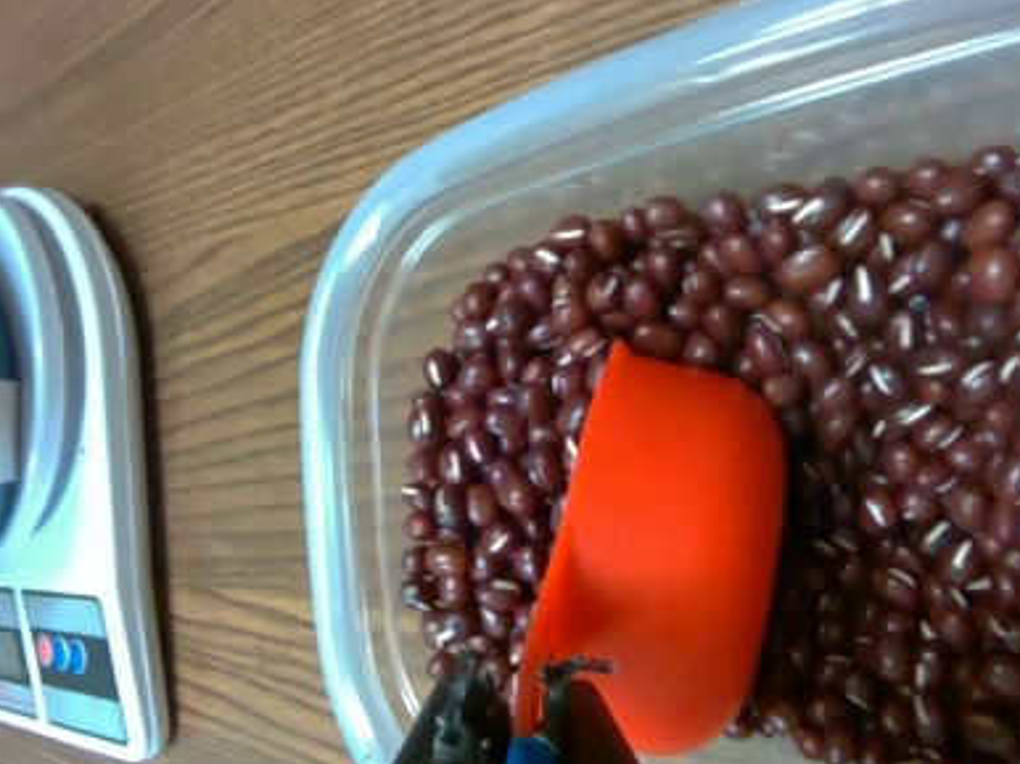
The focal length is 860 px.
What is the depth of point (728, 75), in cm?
10.5
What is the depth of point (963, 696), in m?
0.125
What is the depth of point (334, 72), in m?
0.255
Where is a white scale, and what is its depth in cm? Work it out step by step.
Location: (54, 604)
Edges: (20, 189), (66, 740)
Apparent size = √((66 - 20)² + (740 - 189)²) = 553 px
Actual size ≈ 21.4 cm
Depth = focal length · actual size / apparent size = 860 · 21.4 / 553 = 33.3 cm
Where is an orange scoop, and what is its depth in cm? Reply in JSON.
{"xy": [659, 585], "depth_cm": 11.7}
